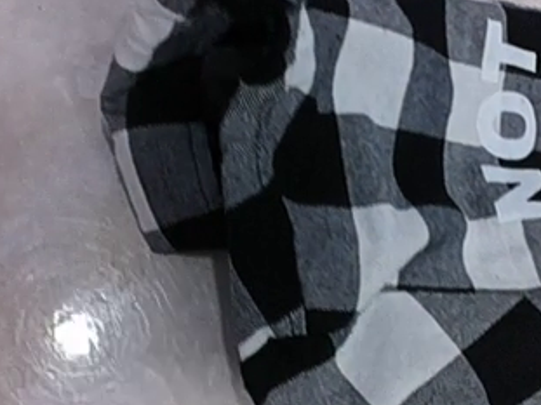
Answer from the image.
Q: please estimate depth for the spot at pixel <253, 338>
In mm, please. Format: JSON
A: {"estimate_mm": 203}
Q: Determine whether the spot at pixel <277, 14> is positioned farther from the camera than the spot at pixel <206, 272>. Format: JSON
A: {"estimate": false}
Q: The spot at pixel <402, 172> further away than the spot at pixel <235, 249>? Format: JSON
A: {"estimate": true}
